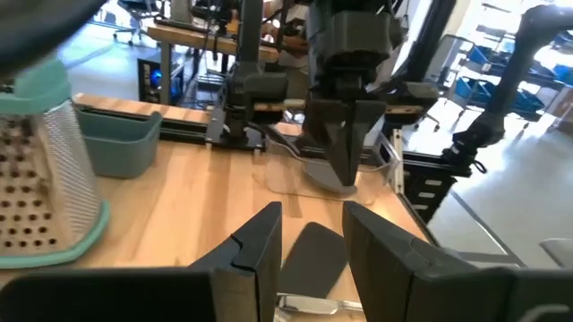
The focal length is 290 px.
Query: Give me the range from the camera to the metal knife at pixel 295,303.
Result: 35.7 cm
Query: With depth held fixed, what translation aligns the gripper with the metal knife at pixel 295,303?
Result: left 0.2 cm, then down 22.9 cm
